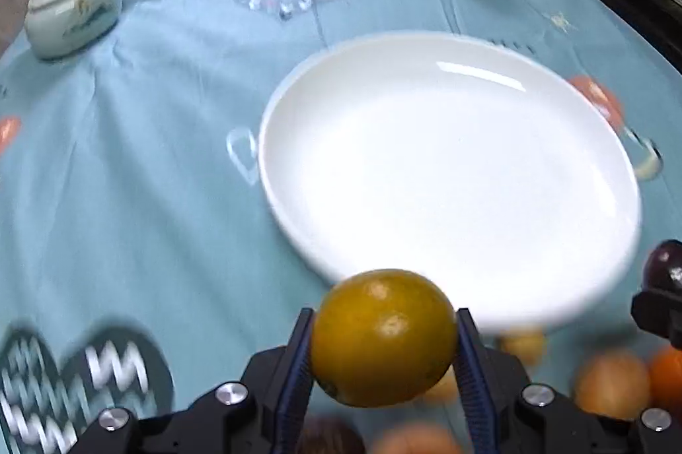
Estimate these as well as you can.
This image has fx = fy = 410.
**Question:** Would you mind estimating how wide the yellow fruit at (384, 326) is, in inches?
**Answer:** 1.5 inches

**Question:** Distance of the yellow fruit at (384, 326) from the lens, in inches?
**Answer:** 3.8 inches

